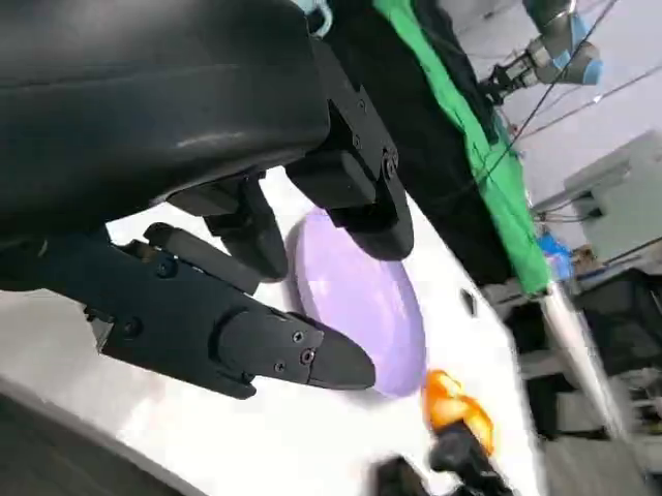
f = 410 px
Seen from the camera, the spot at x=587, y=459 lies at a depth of 139.4 in.
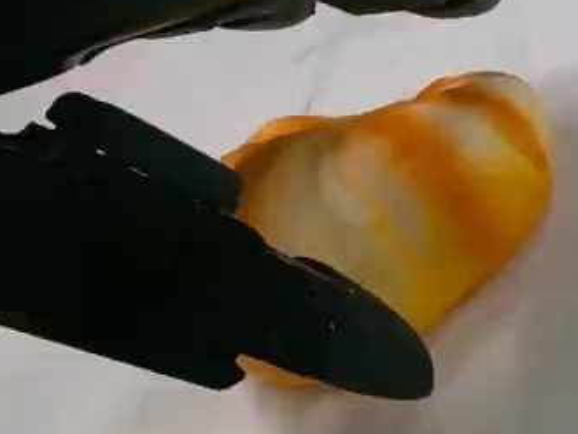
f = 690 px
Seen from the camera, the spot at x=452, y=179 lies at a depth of 5.9 in.
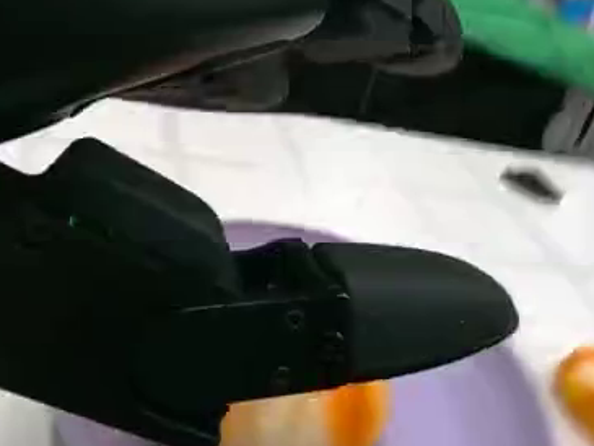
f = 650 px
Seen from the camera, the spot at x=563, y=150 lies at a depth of 36.1 in.
